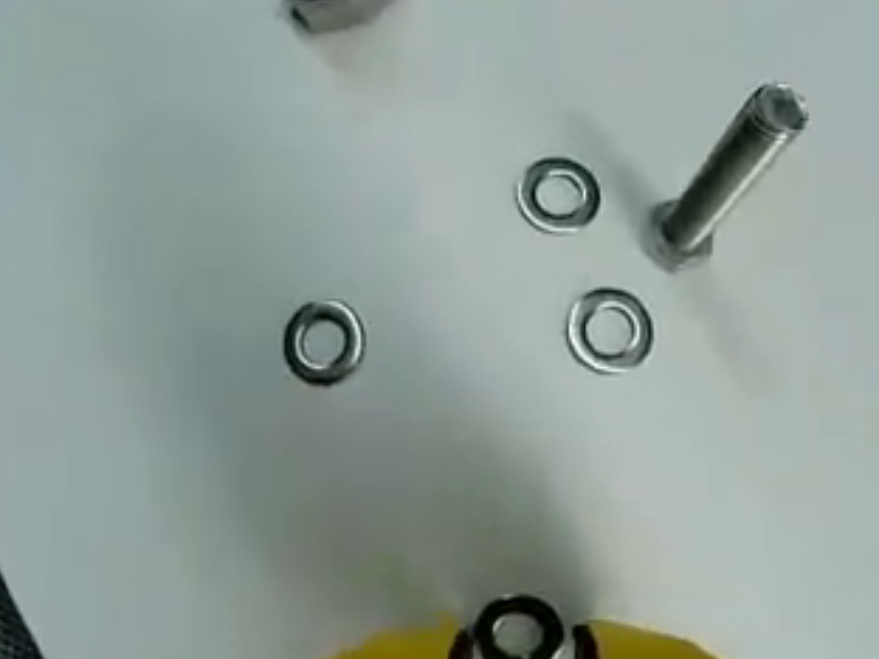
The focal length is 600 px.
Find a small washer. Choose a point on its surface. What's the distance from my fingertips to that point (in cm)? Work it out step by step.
Where the fingertips would meet: at (543, 610), depth ~ 12.8 cm
Small washer: at (319, 314), depth ~ 13.2 cm
Forward = object depth - fingertip depth = 13.2 - 12.8 = 0.4 cm
Right of the fingertips ~ -5.1 cm
Down from the fingertips ~ -6.8 cm
Total distance = sqrt(forward**2 + right**2 + down**2) = sqrt(0.4**2 + (-5.1)**2 + (-6.8)**2) = 8.5 cm
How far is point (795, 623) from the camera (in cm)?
12.1
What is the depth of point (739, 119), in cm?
8.3
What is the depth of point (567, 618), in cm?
12.2
